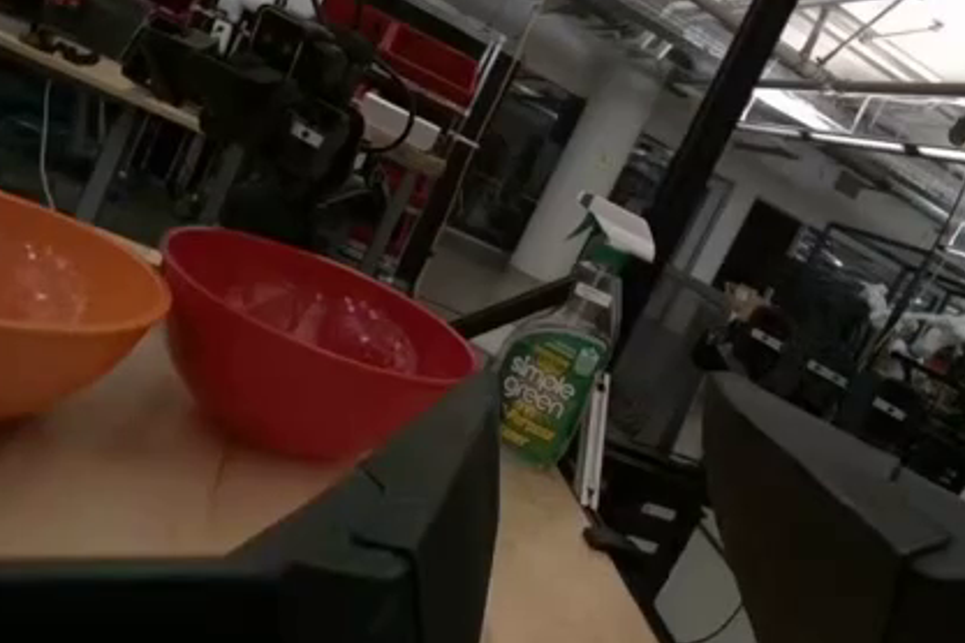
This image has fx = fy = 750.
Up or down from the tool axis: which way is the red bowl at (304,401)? down
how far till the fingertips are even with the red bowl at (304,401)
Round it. 14 in
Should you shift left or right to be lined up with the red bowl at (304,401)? left
